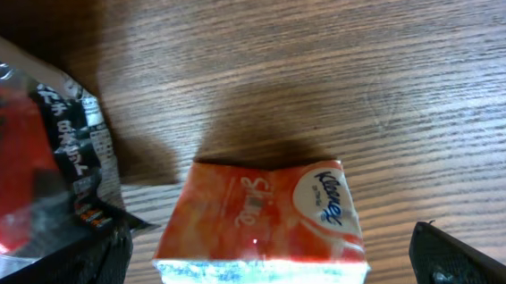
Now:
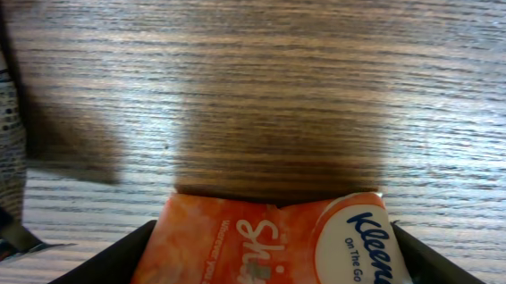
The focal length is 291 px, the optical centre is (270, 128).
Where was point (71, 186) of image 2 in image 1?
[148, 191]
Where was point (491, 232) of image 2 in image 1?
[446, 161]
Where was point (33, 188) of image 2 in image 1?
[125, 198]
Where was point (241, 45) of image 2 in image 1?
[238, 75]
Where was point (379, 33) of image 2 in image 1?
[317, 48]
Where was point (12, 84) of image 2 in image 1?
[107, 129]
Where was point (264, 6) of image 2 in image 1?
[245, 50]
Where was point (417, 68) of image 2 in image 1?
[348, 62]
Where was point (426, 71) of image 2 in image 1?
[354, 63]
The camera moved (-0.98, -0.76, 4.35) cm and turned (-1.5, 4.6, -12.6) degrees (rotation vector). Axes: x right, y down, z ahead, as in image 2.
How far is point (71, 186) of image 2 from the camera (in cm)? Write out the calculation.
In image 1: (148, 191)
Lens distortion: small
Without the rotation = (148, 191) rotated by (1.5, -4.6, 12.6) degrees = (110, 154)
Shift in x = 110 - 71 = 39 px
Pixels from centre = 110 - 270 = -160 px
Depth = (focal length * move right - pixels from centre * move ahead) / shift = (291 * (-0.98) - (-160) * 4.35) / 39 = (-285.18 - (-696)) / 39 = 410.82 / 39 = 10.5 cm
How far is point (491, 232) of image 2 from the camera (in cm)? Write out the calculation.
In image 1: (446, 161)
Lens distortion: small
Without the rotation = (446, 161) rotated by (1.5, -4.6, 12.6) degrees = (405, 185)
Shift in x = 405 - 491 = -86 px
Pixels from centre = 405 - 270 = 135 px
Depth = (focal length * move right - pixels from centre * move ahead) / shift = (291 * (-0.98) - 135 * 4.35) / (-86) = (-285.18 - 587.25) / (-86) = -872.43 / (-86) = 10.1 cm
